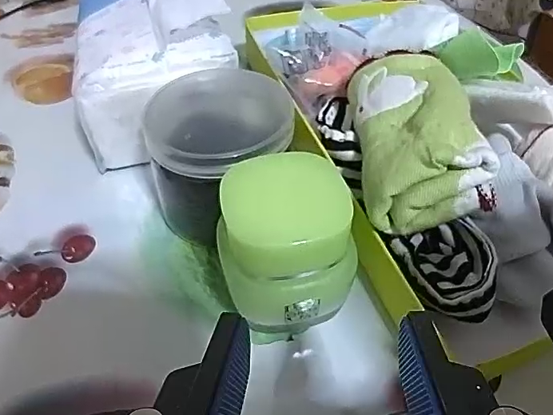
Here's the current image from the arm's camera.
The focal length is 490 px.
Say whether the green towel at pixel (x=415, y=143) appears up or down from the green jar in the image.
up
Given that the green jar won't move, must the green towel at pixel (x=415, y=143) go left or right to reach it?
left
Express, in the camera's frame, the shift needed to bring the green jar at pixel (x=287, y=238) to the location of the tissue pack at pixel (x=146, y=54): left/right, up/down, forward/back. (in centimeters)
7.7 centimetres to the left / 8.7 centimetres up / 6.6 centimetres forward
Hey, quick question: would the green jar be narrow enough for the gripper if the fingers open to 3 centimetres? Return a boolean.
false
